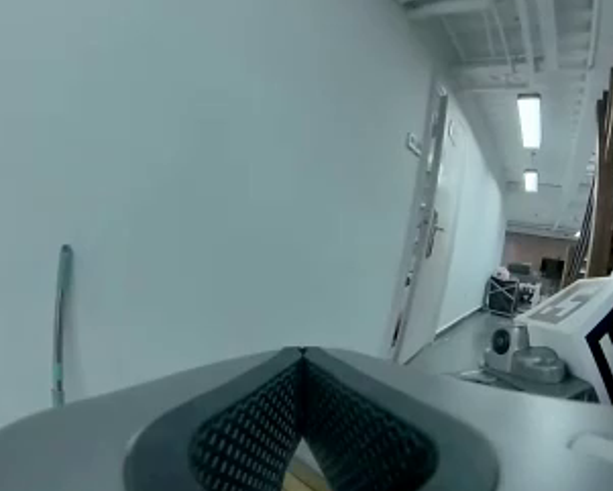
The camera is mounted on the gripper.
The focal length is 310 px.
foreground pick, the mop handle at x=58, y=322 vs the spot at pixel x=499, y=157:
the mop handle at x=58, y=322
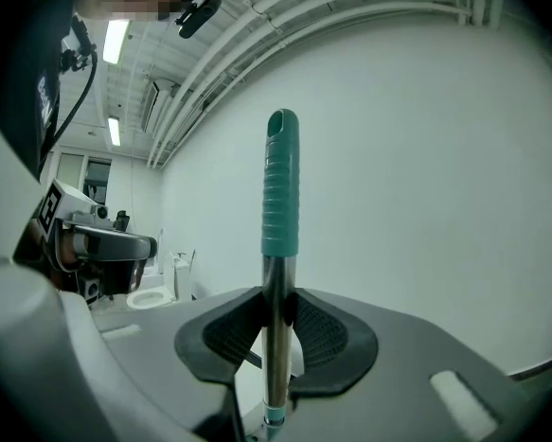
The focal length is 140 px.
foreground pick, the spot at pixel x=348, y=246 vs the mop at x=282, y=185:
the mop at x=282, y=185
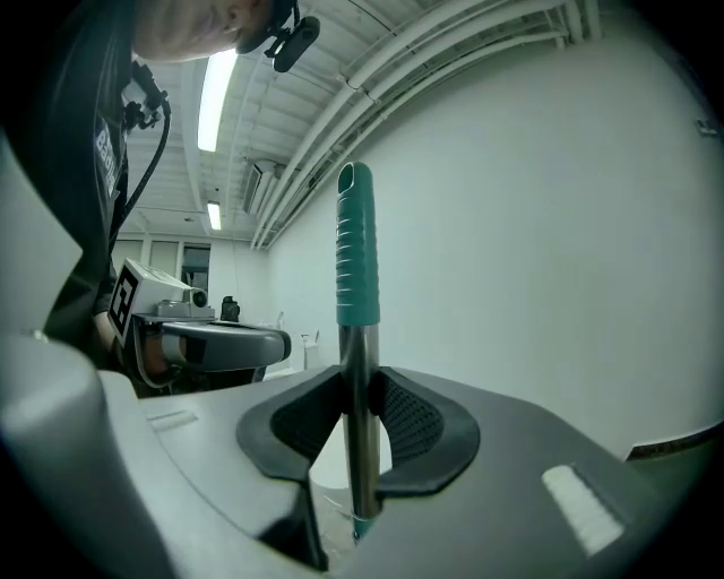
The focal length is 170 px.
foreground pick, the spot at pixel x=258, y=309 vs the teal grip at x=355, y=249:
the teal grip at x=355, y=249
